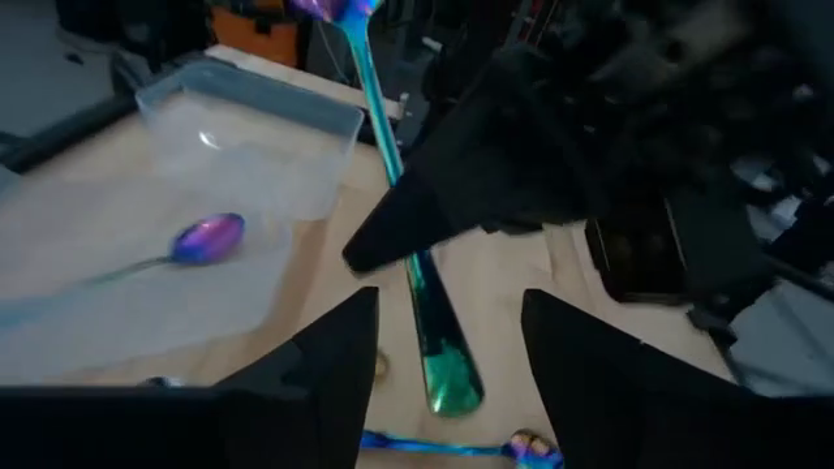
The slim teal-handled spoon located at 416,272 closer than 3 inches to the fingertips? -> Yes.
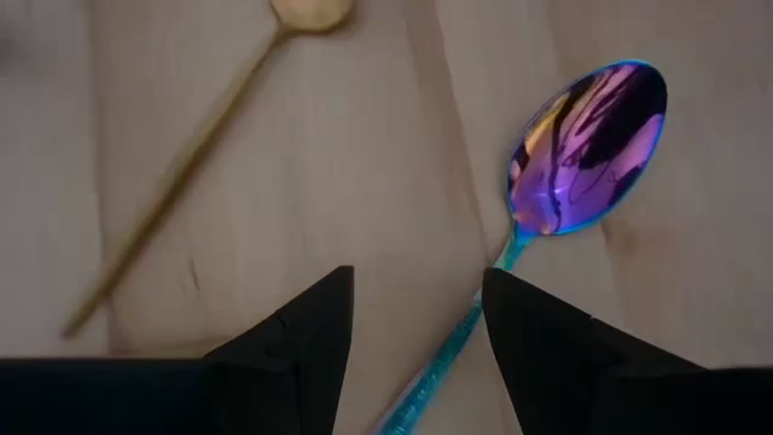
The iridescent blue-purple spoon located at 591,145 closer than 5 inches to the fingertips? -> Yes.
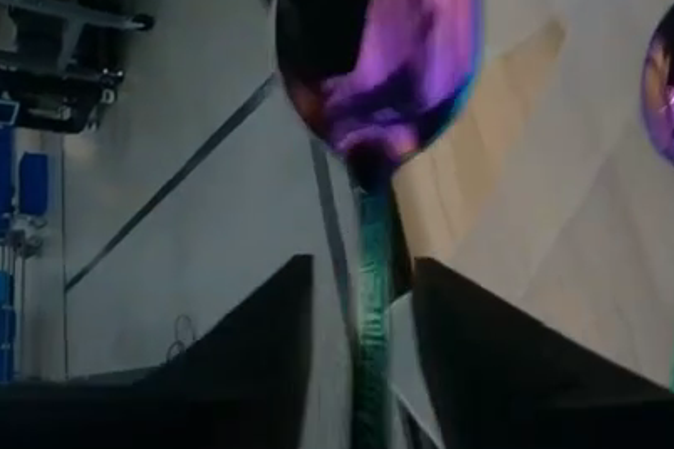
The iridescent spoon located at 391,36 closer than 3 inches to the fingertips? -> Yes.
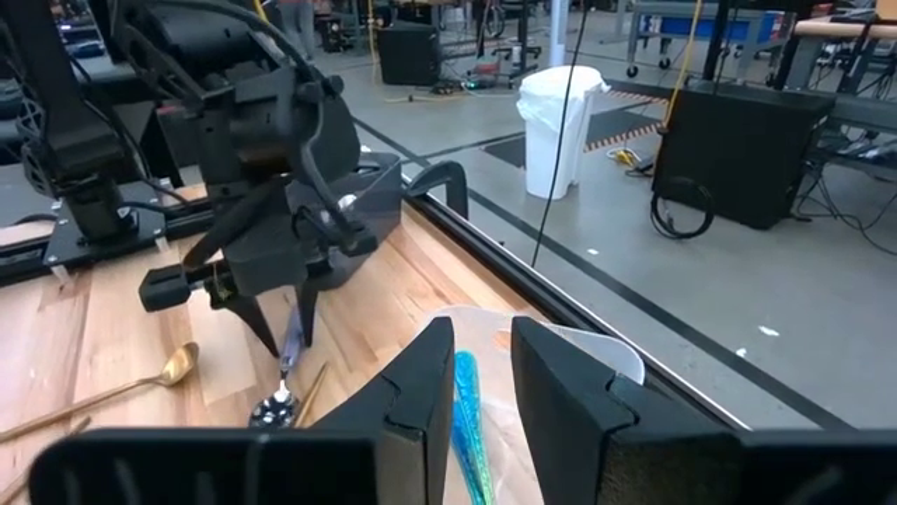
The teal-handled spoon located at 470,407 closer than 20 inches to the fingertips? -> Yes.
